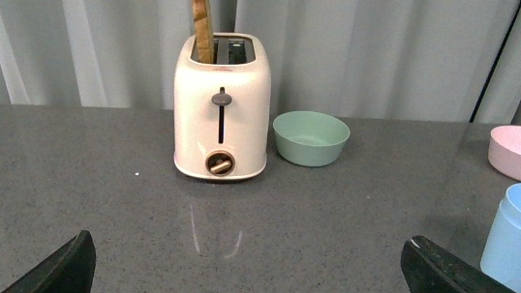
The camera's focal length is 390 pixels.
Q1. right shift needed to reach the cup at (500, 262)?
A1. yes

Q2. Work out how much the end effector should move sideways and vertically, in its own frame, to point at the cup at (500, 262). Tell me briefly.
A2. Shift 28.7 centimeters to the right and 21.1 centimeters down.

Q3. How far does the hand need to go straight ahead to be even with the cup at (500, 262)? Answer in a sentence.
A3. Only counting the approach direction, the cup at (500, 262) is forward of the fingertip plane by 21.1 centimeters.

